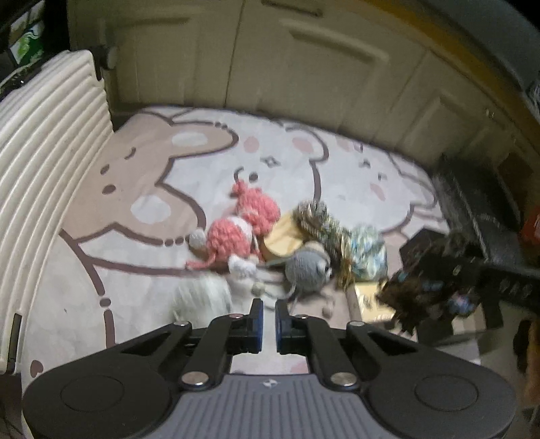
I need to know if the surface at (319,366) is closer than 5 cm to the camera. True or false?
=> False
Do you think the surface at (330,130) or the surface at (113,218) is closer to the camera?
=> Going with the surface at (113,218).
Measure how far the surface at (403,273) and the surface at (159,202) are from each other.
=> I'd say 32.3 cm.
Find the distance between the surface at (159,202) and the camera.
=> The surface at (159,202) sits about 33.8 cm away.
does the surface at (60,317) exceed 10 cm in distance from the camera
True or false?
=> True
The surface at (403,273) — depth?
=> It's 19.9 cm away.
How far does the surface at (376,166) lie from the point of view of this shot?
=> Around 50.3 cm.
